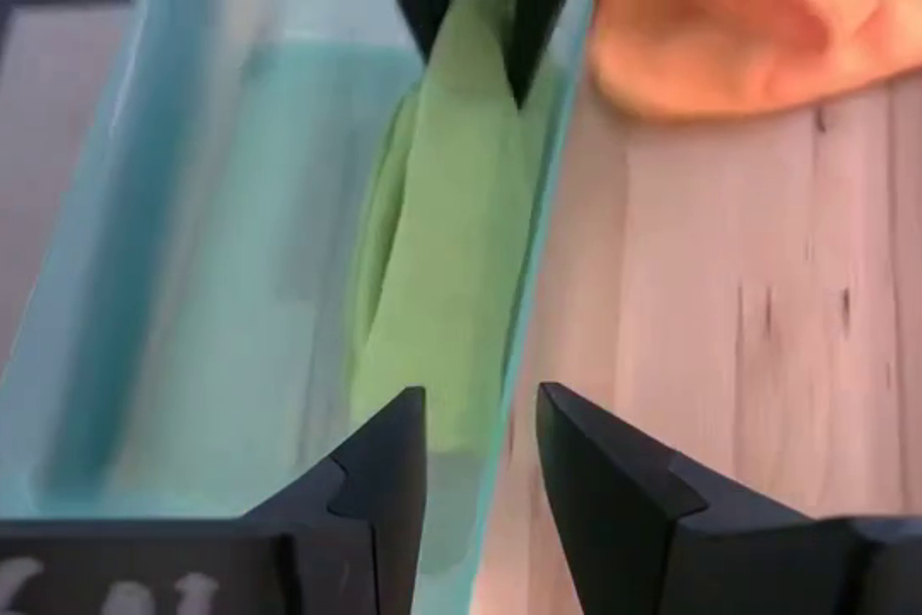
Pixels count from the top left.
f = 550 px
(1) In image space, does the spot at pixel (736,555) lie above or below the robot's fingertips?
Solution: below
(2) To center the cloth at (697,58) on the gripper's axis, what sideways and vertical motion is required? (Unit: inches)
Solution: 4.0 to the right, 3.0 up
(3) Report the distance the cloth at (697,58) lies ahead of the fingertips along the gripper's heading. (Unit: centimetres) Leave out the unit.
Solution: 15.5
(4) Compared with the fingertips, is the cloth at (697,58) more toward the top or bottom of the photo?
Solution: top
